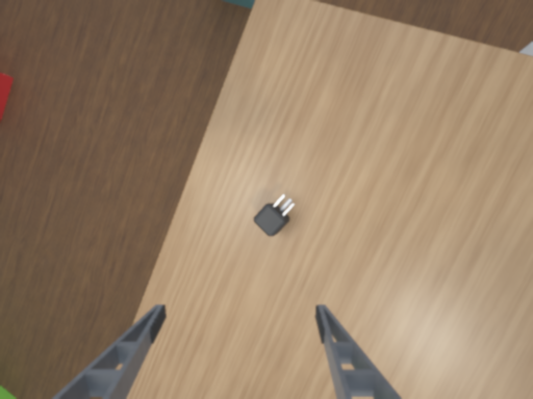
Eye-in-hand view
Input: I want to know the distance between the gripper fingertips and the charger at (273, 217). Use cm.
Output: 16.0 centimetres
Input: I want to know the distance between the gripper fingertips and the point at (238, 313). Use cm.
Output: 22.0 centimetres
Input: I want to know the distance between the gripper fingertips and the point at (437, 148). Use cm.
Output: 24.9 centimetres
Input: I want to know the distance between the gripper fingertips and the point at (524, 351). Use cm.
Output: 29.1 centimetres
